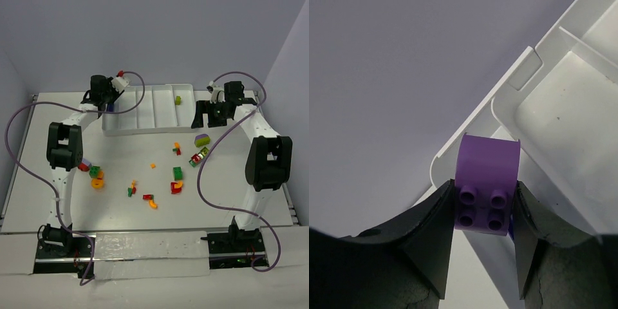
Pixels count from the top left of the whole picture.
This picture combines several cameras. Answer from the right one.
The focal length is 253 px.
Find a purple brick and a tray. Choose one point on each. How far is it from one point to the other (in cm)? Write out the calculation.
Purple brick: pixel (487, 183), depth ≈ 12.9 cm
Tray: pixel (598, 135), depth ≈ 18.8 cm
Offset in the image plane ≈ 8.7 cm
Depth offset = 18.8 - 12.9 = 5.9 cm
Distance = sqrt(offset in the image plane^2 + depth offset^2) = sqrt(8.7^2 + 5.9^2) = 10.5 cm
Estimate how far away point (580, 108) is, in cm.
19.8
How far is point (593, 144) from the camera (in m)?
0.189
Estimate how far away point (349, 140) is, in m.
0.184
